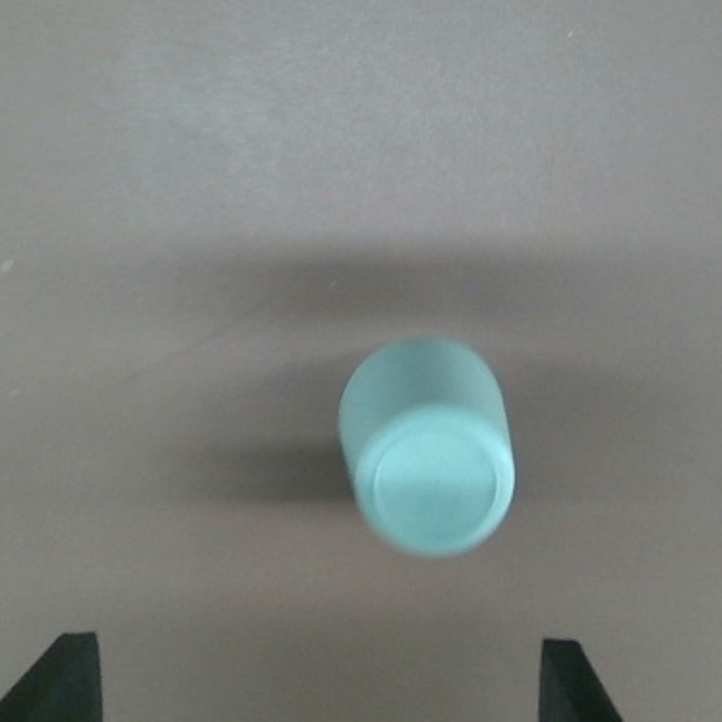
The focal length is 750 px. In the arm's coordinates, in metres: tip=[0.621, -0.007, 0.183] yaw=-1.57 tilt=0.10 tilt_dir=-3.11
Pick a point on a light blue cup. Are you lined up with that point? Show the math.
Light blue cup: at (421, 419)
Going straight down, the gripper lands at: (346, 440)
Offset right in the picture ≈ 0.027 m
Offset up in the picture ≈ 0.026 m
Picture right, in the arm's axes = (cos(yaw), sin(yaw)) = (cos(-1.57), sin(-1.57)) = (0.001, -1.000)
Picture up, in the arm's axes = (-sin(yaw), cos(yaw)) = (1.000, 0.001)
Move = offset right · picture right + offset up · picture up = 0.027 · (0.001, -1.000) + 0.026 · (1.000, 0.001) = (0.026, -0.027) m
Goal = tip + move = (0.621, -0.007) + (0.026, -0.027) = (0.647, -0.034) m
Distance to move = √(0.026² + (-0.027)²) = 0.037 m
Lined up (within 0.02 m)? 0.037 ≥ 0.02, so no
